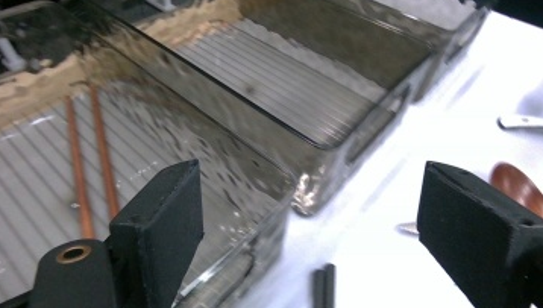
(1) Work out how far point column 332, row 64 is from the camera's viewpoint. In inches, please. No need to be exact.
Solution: 14
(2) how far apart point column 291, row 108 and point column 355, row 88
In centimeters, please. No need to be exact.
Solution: 7
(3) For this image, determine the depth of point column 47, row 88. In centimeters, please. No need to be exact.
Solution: 29
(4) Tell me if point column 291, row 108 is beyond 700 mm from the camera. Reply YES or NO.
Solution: NO
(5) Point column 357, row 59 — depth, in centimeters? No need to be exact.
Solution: 33
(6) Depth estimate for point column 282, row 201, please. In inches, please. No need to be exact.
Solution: 6
